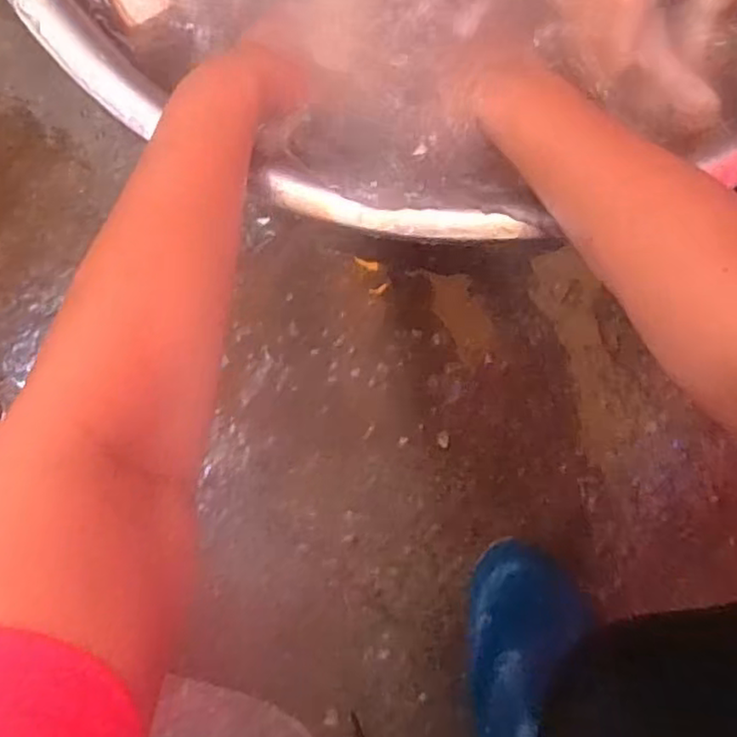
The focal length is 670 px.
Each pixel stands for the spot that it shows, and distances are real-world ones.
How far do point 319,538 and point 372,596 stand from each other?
0.060 m

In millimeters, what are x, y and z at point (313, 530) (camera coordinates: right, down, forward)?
(-45, 123, 576)

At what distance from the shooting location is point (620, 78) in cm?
37.6

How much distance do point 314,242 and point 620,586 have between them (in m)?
0.361

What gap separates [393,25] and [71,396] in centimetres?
26.5

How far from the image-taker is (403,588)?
57.5 centimetres

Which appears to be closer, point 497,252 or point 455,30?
point 455,30

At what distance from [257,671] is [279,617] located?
42mm

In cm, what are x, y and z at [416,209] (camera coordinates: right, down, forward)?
(2.6, -9.1, 36.2)

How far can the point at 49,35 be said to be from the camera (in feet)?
1.182

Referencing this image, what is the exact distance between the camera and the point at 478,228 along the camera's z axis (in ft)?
1.190

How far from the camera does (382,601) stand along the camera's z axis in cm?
57.5

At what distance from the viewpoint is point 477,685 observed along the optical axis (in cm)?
54.4

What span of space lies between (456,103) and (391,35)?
0.187ft

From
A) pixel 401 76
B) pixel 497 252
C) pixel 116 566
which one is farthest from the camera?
pixel 497 252

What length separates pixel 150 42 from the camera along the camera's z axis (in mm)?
385

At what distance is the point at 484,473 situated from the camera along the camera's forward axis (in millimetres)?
570

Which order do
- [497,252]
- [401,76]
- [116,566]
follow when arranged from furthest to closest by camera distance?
[497,252] → [401,76] → [116,566]

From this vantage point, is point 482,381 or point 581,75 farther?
point 482,381

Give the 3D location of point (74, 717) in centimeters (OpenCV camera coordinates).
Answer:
(-7.3, 8.3, 18.7)

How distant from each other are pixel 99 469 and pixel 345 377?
0.348 m

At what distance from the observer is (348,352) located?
0.563 m
